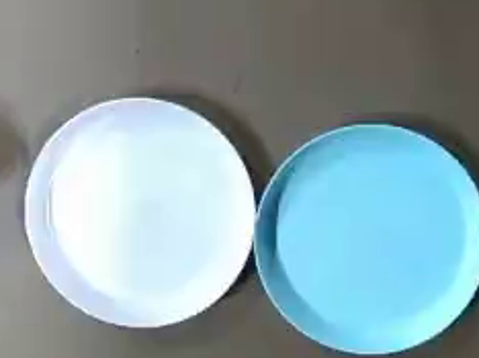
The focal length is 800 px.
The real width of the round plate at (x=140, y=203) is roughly one hundred eighty-two millimetres.
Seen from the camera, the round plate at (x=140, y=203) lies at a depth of six hundred forty-one millimetres.
